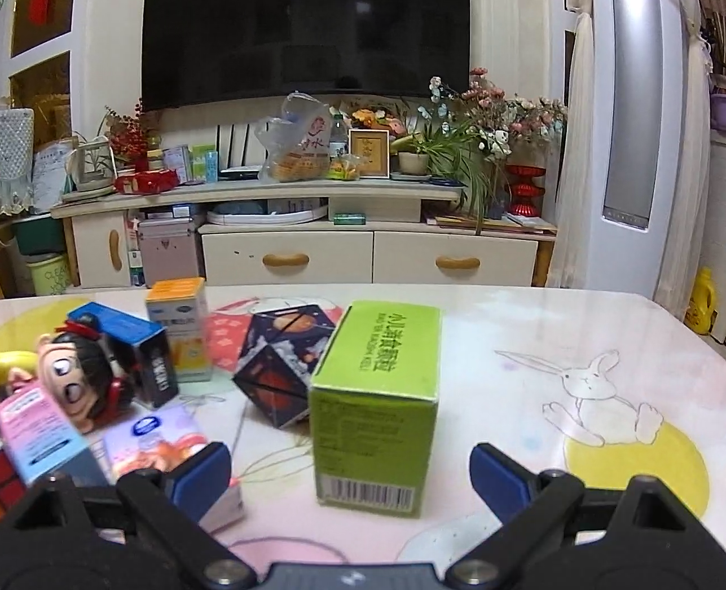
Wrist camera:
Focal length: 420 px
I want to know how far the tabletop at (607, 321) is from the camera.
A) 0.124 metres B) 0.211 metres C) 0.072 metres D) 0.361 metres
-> D
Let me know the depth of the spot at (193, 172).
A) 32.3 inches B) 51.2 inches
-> B
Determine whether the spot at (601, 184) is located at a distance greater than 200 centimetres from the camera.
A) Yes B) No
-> B
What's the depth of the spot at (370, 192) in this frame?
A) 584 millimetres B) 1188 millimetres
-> B
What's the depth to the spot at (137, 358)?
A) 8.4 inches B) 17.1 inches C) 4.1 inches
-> A
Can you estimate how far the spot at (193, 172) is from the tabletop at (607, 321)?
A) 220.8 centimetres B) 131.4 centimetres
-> B
